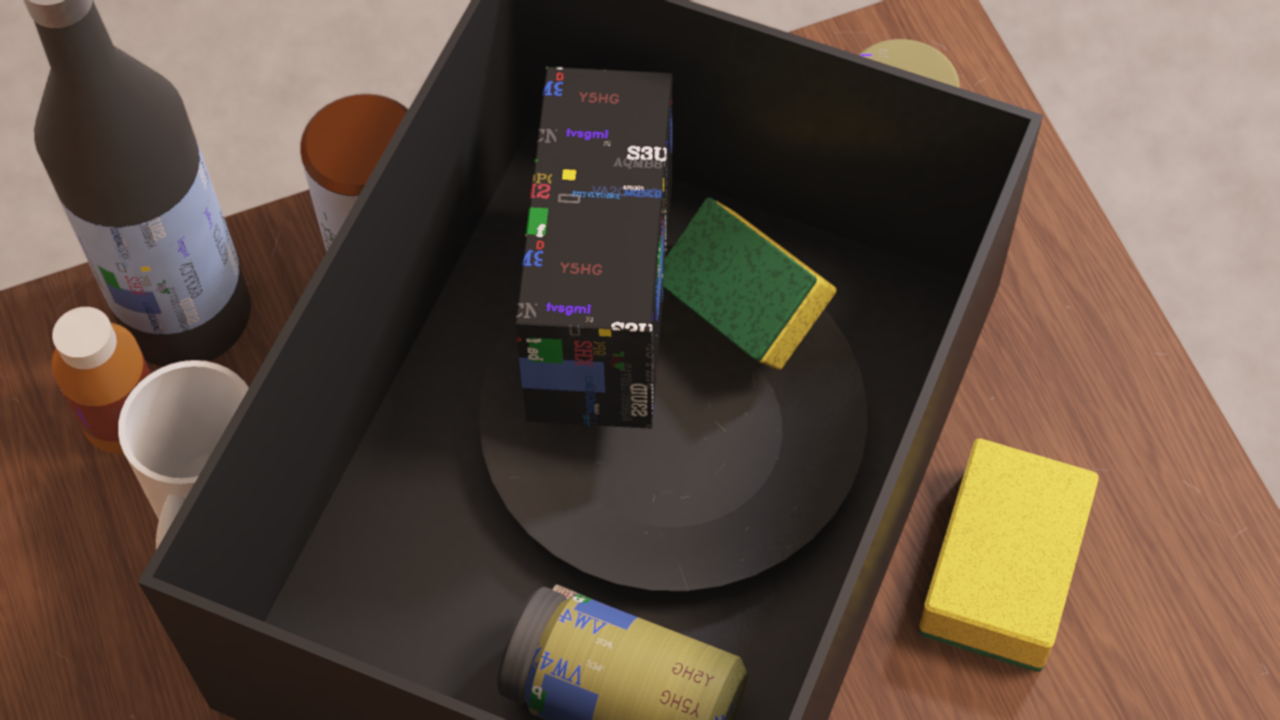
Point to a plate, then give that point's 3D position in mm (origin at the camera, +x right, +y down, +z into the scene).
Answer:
(698, 466), at (32, 58, 1172)

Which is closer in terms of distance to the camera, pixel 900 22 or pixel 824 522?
pixel 824 522

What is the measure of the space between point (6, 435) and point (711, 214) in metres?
0.413

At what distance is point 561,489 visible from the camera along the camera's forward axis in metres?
1.162

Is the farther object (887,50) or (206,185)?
(887,50)

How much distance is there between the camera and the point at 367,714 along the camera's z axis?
100.1 centimetres

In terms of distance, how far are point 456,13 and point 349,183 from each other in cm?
141.0

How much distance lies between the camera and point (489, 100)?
1.195m

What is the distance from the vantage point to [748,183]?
4.063 ft

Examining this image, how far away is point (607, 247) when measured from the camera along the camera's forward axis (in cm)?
108.0

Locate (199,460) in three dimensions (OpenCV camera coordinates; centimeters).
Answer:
(-24.3, 5.6, 118.2)

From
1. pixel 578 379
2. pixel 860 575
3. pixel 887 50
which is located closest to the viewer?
pixel 860 575

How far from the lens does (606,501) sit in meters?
1.163

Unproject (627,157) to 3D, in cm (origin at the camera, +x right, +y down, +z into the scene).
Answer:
(-0.6, -10.5, 111.0)

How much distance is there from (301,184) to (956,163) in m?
1.367

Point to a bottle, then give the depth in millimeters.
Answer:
(96, 372), 1123 millimeters

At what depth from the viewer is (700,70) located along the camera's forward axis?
1.162 meters

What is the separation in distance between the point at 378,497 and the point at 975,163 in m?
0.370

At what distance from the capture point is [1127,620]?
1.132m
